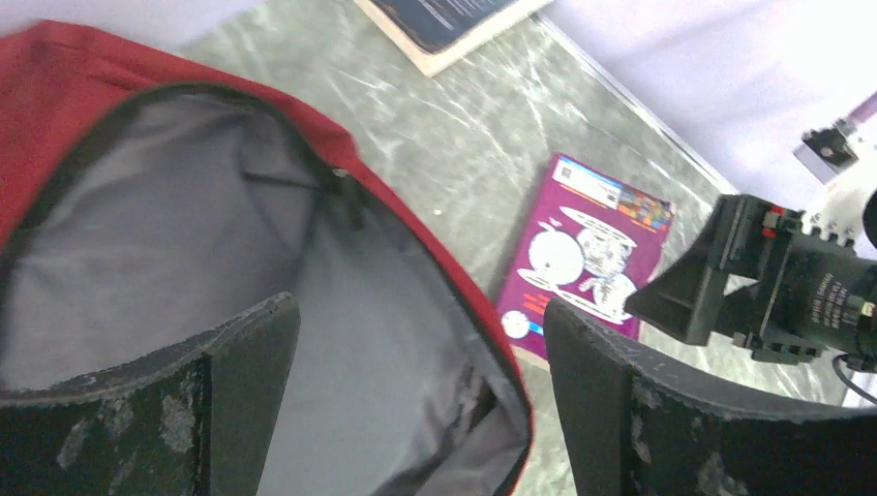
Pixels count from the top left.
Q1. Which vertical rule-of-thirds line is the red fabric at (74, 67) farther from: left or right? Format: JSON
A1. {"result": "right"}

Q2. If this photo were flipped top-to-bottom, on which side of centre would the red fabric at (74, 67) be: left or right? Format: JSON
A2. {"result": "left"}

